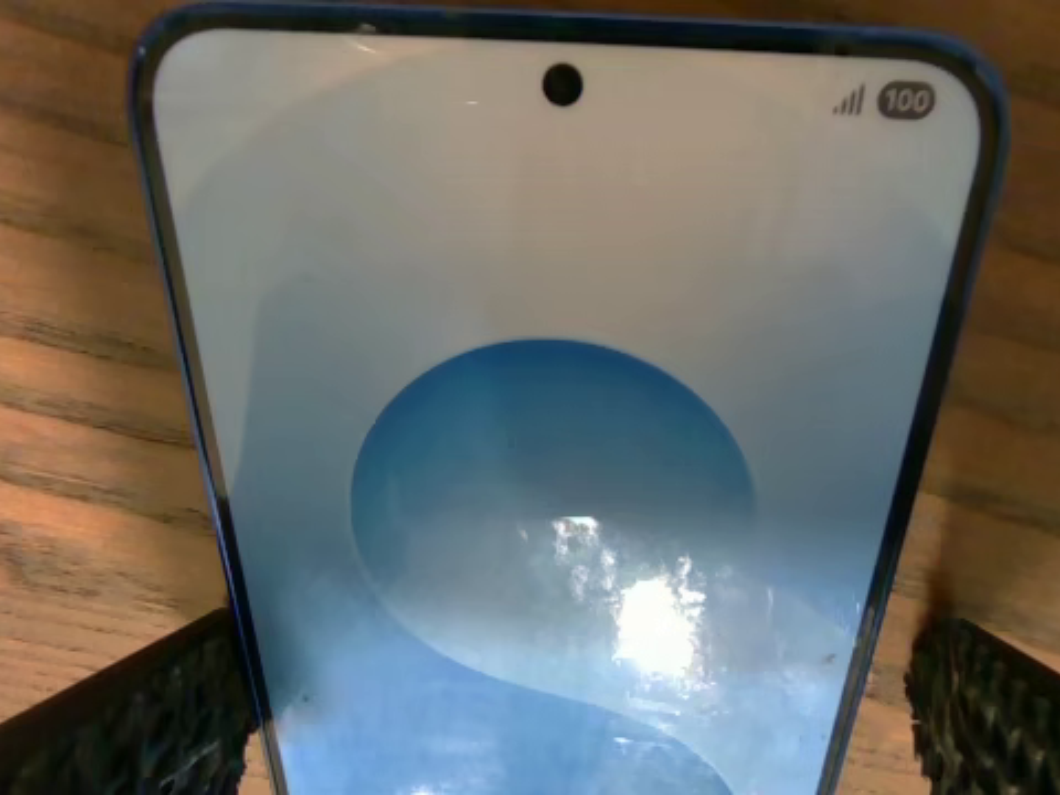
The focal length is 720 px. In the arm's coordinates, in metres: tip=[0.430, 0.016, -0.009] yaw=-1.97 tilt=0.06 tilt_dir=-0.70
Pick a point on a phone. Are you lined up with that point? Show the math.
Phone: at (570, 246)
Where the gripper would land: (585, 652)
Error right in the picture ~ -0.001 m
Error up in the picture ~ 0.055 m
Picture right, in the arm's axes = (cos(yaw), sin(yaw)) = (cos(-1.97), sin(-1.97)) = (-0.389, -0.921)
Picture up, in the arm's axes = (-sin(yaw), cos(yaw)) = (0.921, -0.389)
Move = error right * picture right + error up * picture up = -0.001 * (-0.389, -0.921) + 0.055 * (0.921, -0.389) = (0.051, -0.020) m
Target = tip + move = (0.430, 0.016) + (0.051, -0.020) = (0.481, -0.004) m
Distance to move = sqrt(0.051**2 + (-0.020)**2) = 0.055 m
Lined up (within 0.02 m)? 0.055 >= 0.02, so no
